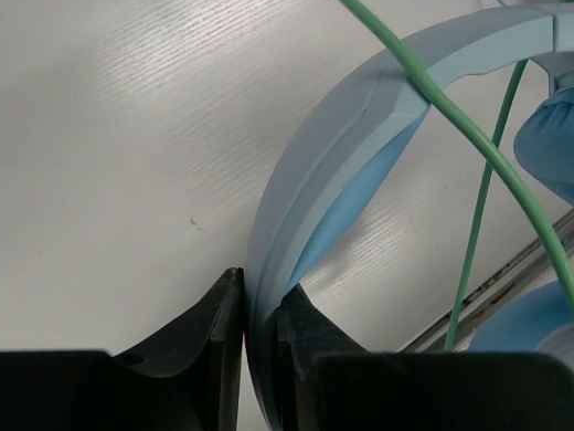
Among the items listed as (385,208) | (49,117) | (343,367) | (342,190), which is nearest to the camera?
(343,367)

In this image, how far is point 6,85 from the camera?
27.4cm

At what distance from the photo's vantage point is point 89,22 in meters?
0.286

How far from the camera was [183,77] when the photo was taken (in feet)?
1.003

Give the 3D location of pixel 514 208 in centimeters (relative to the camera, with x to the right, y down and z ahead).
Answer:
(20.7, -0.6, 39.6)

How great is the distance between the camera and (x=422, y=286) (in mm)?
374

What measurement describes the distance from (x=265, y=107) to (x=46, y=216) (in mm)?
171

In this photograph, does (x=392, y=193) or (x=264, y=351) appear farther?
(x=392, y=193)

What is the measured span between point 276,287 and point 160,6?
0.261 meters

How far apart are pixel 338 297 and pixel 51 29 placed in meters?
0.281

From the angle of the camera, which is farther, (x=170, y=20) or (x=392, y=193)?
(x=392, y=193)

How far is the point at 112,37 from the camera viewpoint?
290 mm

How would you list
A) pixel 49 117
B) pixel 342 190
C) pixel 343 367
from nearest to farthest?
pixel 343 367 < pixel 342 190 < pixel 49 117

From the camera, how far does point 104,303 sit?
0.300m

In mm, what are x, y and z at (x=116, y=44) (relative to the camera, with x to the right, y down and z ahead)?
(-115, -115, 292)

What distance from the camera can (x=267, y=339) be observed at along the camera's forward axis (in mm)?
116

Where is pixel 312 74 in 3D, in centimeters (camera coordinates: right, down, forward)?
(2.0, -10.7, 33.3)

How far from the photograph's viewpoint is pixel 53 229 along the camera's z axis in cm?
28.7

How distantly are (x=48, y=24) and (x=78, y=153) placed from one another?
0.084 metres

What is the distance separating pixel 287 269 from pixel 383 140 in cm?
4.0

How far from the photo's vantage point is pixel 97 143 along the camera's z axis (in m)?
0.292

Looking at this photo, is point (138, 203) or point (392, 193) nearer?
point (138, 203)

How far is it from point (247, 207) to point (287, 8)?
0.150 meters
